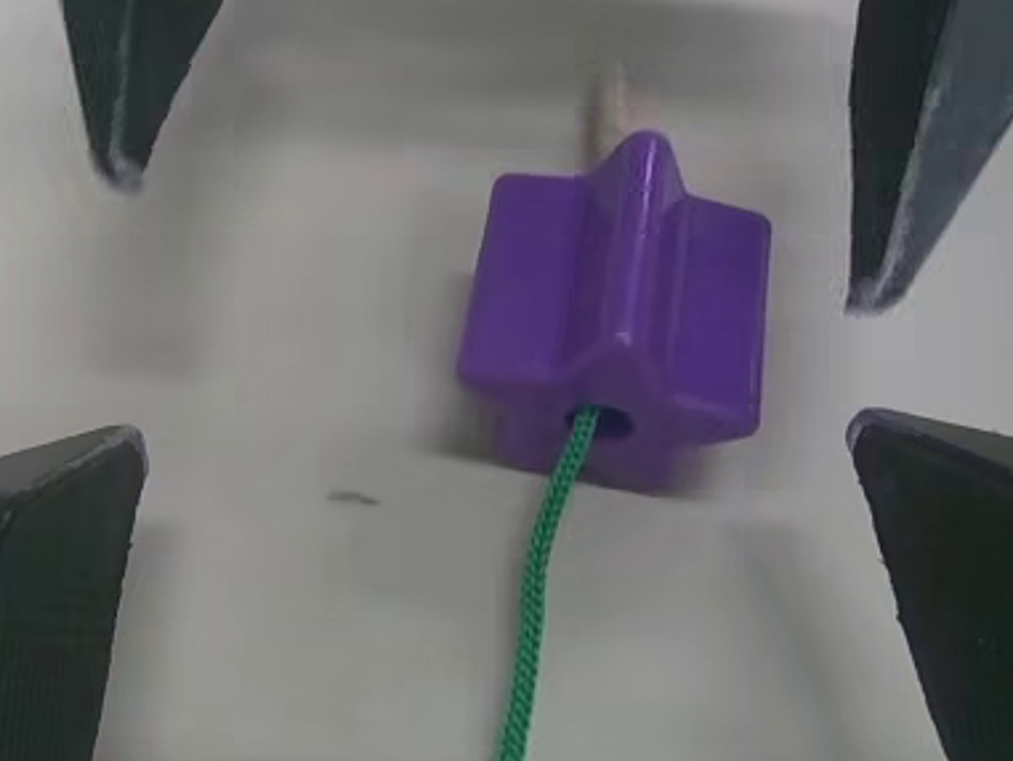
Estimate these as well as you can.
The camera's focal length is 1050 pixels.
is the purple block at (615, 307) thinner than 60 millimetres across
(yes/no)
yes
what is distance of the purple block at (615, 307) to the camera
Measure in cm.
10.5
